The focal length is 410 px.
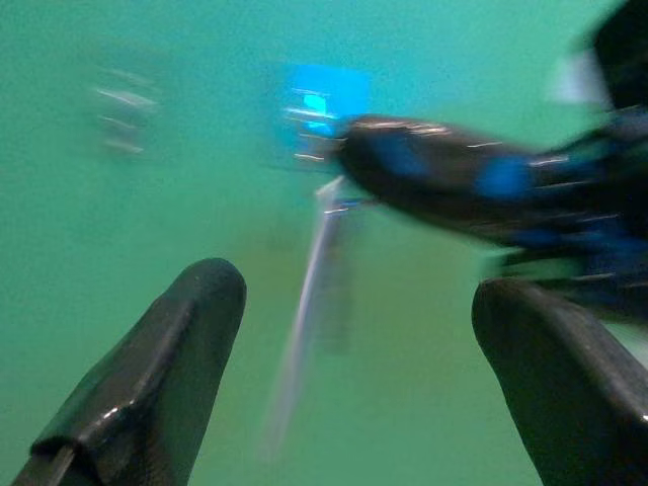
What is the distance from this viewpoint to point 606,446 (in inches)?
2.39

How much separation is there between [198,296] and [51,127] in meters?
0.165

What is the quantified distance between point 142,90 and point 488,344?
0.617 feet

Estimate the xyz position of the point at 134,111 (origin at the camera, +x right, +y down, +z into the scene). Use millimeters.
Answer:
(-93, -63, 197)

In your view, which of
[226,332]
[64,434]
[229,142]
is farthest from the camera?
[229,142]

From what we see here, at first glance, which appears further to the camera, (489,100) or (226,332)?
(489,100)

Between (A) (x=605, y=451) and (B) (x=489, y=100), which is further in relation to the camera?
(B) (x=489, y=100)

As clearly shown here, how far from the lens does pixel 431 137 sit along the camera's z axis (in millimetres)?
118

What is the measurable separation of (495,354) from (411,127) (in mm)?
64

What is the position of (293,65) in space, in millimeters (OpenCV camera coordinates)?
(-18, -91, 211)

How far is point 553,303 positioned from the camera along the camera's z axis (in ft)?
0.259

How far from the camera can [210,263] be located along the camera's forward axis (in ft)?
0.314

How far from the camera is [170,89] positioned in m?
0.200

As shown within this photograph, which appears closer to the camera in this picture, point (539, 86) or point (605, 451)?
point (605, 451)

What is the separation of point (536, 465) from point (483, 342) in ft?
0.093

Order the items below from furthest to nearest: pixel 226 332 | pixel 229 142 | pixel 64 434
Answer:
pixel 229 142 > pixel 226 332 > pixel 64 434

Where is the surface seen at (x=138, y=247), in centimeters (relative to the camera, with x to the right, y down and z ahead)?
(-9.4, 0.3, 20.4)

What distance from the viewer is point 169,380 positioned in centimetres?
6.4

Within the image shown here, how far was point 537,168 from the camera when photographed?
121 millimetres

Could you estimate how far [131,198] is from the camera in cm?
20.1

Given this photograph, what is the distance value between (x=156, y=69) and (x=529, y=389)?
0.664 feet

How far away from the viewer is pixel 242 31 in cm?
20.4

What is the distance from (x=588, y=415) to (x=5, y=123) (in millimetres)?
236
